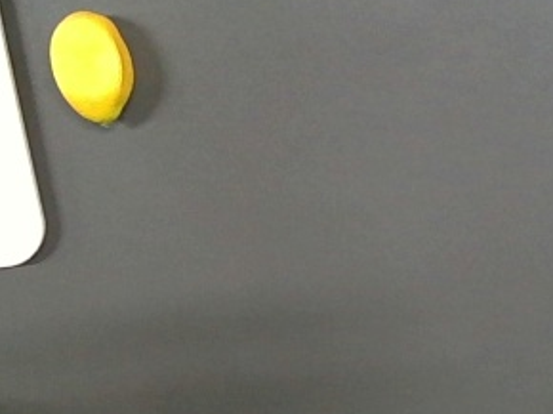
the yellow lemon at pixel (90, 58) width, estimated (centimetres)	6
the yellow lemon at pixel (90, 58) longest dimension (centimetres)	8
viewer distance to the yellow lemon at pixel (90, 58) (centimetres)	56
